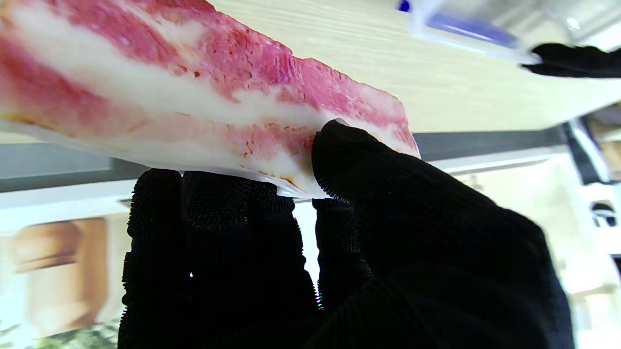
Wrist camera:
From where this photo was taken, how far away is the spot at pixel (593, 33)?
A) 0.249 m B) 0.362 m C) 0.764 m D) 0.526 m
A
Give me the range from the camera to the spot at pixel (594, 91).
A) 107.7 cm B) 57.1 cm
B
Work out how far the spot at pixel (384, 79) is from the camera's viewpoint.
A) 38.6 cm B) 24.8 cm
A
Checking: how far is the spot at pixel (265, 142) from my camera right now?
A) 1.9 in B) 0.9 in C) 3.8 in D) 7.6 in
C
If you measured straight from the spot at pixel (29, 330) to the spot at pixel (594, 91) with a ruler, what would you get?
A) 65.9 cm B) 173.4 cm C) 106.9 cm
C
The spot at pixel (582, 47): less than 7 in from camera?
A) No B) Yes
A
